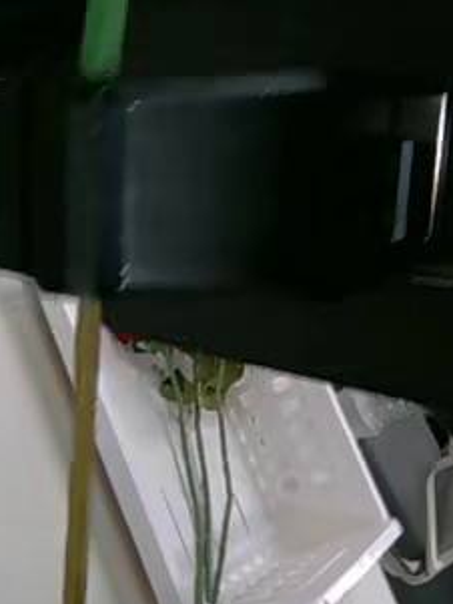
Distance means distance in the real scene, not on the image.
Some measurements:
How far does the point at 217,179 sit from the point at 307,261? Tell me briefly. Straight line: 2.1 cm.
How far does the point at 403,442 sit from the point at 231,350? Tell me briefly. Straight line: 184.4 cm.
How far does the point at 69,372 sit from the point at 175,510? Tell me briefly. Straight line: 15.6 cm.
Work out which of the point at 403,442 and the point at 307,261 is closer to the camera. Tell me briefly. The point at 307,261 is nearer.
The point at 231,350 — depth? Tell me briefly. It's about 14.0 cm away.
